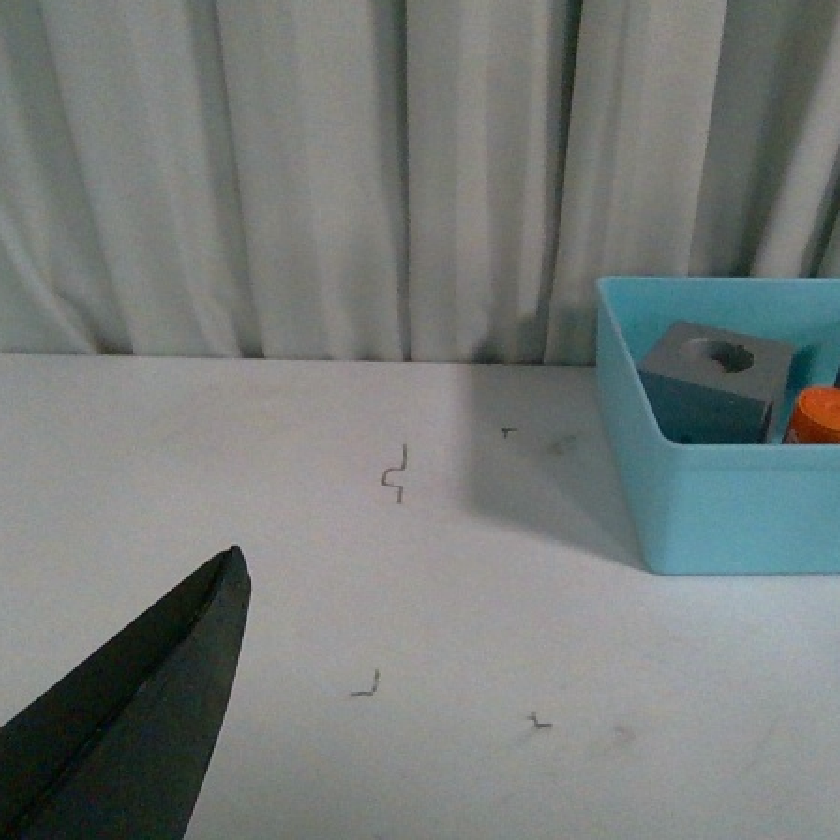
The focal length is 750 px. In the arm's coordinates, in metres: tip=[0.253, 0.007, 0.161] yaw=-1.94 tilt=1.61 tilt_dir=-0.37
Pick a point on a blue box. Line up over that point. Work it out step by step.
Blue box: pixel (777, 525)
Going straight down, the gripper lands: below the picture
Gap right in the picture ≈ 0.176 m
Gap up in the picture ≈ 0.270 m
Picture right, in the arm's axes = (cos(yaw), sin(yaw)) = (cos(-1.94), sin(-1.94)) = (-0.361, -0.933)
Picture up, in the arm's axes = (-sin(yaw), cos(yaw)) = (0.933, -0.361)
Move = gap right × picture right + gap up × picture up = 0.176 × (-0.361, -0.933) + 0.270 × (0.933, -0.361) = (0.188, -0.262) m
New position = tip + move = (0.253, 0.007) + (0.188, -0.262) = (0.441, -0.255) m
Length of the move = √(0.188² + (-0.262)²) = 0.322 m
Lined up before moving (within 0.02 m)? 0.322 ≥ 0.02, so no
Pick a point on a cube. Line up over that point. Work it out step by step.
Cube: pixel (715, 381)
Going straight down, the gripper lands: below the picture
Gap right in the picture ≈ 0.156 m
Gap up in the picture ≈ 0.361 m
Picture right, in the arm's axes = (cos(yaw), sin(yaw)) = (cos(-1.94), sin(-1.94)) = (-0.361, -0.933)
Picture up, in the arm's axes = (-sin(yaw), cos(yaw)) = (0.933, -0.361)
Move = gap right × picture right + gap up × picture up = 0.156 × (-0.361, -0.933) + 0.361 × (0.933, -0.361) = (0.280, -0.276) m
New position = tip + move = (0.253, 0.007) + (0.280, -0.276) = (0.533, -0.269) m
Length of the move = √(0.280² + (-0.276)²) = 0.393 m
Lined up before moving (within 0.02 m)? 0.393 ≥ 0.02, so no
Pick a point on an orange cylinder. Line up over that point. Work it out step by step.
Orange cylinder: pixel (831, 417)
Going straight down, the gripper lands: below the picture
Gap right in the picture ≈ 0.222 m
Gap up in the picture ≈ 0.328 m
Picture right, in the arm's axes = (cos(yaw), sin(yaw)) = (cos(-1.94), sin(-1.94)) = (-0.361, -0.933)
Picture up, in the arm's axes = (-sin(yaw), cos(yaw)) = (0.933, -0.361)
Move = gap right × picture right + gap up × picture up = 0.222 × (-0.361, -0.933) + 0.328 × (0.933, -0.361) = (0.226, -0.326) m
New position = tip + move = (0.253, 0.007) + (0.226, -0.326) = (0.479, -0.319) m
Length of the move = √(0.226² + (-0.326)²) = 0.397 m
Lined up before moving (within 0.02 m)? 0.397 ≥ 0.02, so no
